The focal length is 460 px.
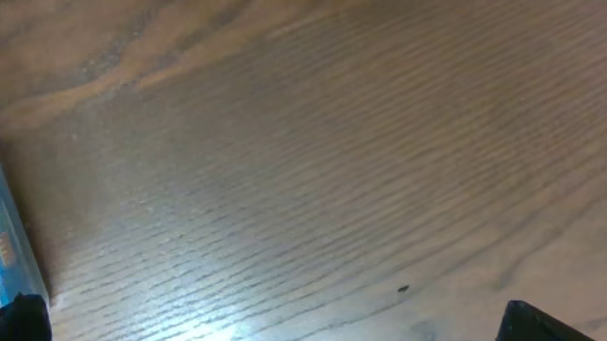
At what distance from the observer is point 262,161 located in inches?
9.66

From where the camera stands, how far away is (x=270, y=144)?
0.802 ft

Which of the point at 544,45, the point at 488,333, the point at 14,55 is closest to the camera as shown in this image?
the point at 14,55

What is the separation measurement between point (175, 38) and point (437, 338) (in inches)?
8.83

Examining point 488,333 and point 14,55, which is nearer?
point 14,55

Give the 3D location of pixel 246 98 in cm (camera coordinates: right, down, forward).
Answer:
(-3.0, -3.8, 24.0)

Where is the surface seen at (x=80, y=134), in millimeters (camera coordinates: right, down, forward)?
(-119, -19, 233)

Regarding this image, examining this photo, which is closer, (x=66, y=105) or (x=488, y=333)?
(x=66, y=105)

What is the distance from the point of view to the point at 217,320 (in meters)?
0.26

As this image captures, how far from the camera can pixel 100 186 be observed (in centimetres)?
23.8

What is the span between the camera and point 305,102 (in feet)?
0.80

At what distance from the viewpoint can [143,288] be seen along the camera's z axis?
24.8 cm

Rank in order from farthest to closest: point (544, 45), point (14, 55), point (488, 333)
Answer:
point (488, 333) → point (544, 45) → point (14, 55)

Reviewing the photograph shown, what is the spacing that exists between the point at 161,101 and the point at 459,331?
0.703 feet

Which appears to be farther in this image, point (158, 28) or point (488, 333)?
point (488, 333)

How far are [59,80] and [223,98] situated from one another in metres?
0.09

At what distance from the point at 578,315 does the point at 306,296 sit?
0.530 feet

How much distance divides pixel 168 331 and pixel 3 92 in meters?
0.16

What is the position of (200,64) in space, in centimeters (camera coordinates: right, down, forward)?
(-5.4, -5.5, 23.5)

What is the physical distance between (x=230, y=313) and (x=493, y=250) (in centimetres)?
15.4

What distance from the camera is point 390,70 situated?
0.806 feet

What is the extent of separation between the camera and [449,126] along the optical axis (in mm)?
253

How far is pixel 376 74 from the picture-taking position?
0.24 m
